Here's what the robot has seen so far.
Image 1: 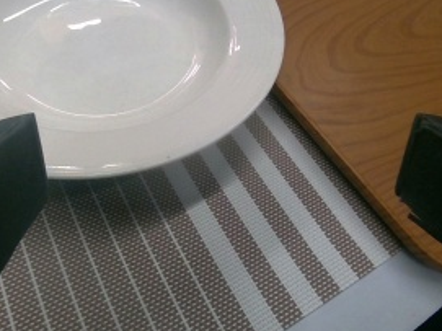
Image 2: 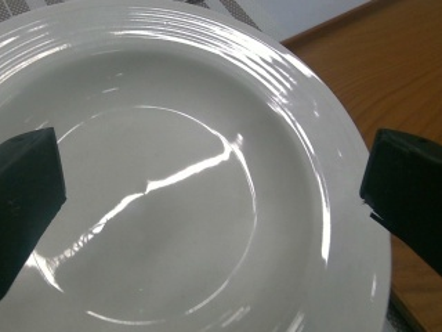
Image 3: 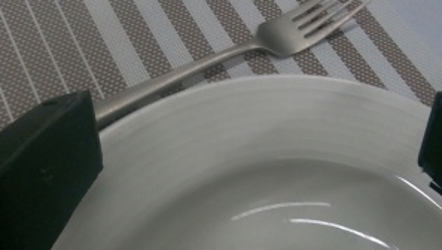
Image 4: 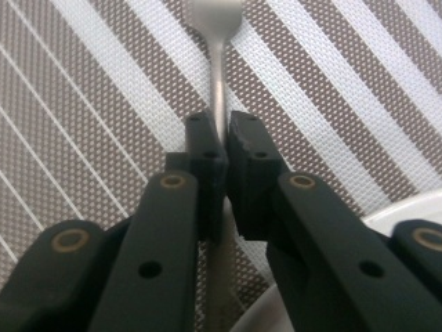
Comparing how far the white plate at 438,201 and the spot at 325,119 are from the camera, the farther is the spot at 325,119.
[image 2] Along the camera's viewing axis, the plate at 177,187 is 151 mm out.
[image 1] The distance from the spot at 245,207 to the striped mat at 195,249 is 34 mm.
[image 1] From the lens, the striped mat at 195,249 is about 168 mm away.
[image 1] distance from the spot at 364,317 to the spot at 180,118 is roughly 124 mm
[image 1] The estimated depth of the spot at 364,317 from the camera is 165 mm.
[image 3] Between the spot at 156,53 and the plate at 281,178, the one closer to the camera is the plate at 281,178.
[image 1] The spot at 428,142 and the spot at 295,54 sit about 172 mm from each other.
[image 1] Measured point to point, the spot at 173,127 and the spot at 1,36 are 133 mm apart.
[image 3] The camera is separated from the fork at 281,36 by 168 mm.
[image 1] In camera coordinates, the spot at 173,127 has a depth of 164 mm.
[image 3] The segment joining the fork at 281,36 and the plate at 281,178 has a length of 82 mm.
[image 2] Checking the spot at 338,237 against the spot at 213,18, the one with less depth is the spot at 338,237.
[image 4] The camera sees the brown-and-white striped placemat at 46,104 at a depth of 105 mm.
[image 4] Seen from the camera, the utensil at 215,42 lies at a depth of 110 mm.
